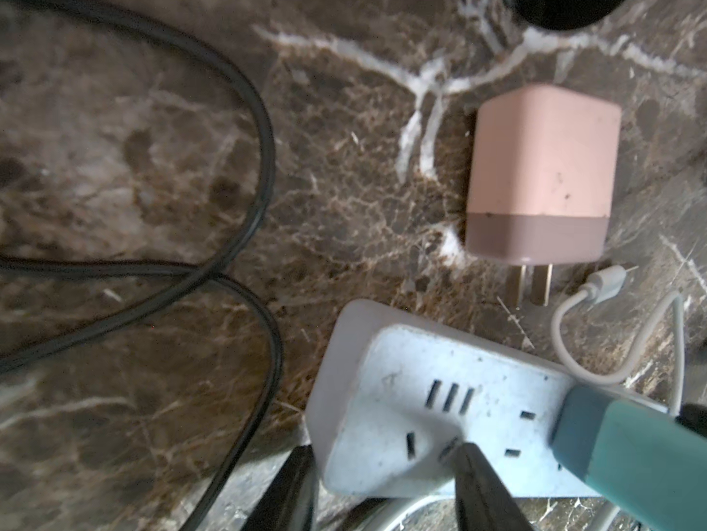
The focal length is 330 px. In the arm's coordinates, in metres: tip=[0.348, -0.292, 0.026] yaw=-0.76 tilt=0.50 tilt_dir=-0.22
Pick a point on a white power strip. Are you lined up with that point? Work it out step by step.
White power strip: pixel (418, 387)
Going straight down, the gripper lands at: (383, 461)
Error right in the picture ≈ 0.006 m
Error up in the picture ≈ 0.026 m
Picture right, in the arm's axes = (cos(yaw), sin(yaw)) = (cos(-0.76), sin(-0.76)) = (0.725, -0.689)
Picture up, in the arm's axes = (-sin(yaw), cos(yaw)) = (0.689, 0.725)
Move = error right × picture right + error up × picture up = 0.006 × (0.725, -0.689) + 0.026 × (0.689, 0.725) = (0.022, 0.015) m
Goal = tip + move = (0.348, -0.292) + (0.022, 0.015) = (0.370, -0.277) m
Distance to move = √(0.022² + 0.015²) = 0.027 m
Lined up (within 0.02 m)? 0.027 ≥ 0.02, so no
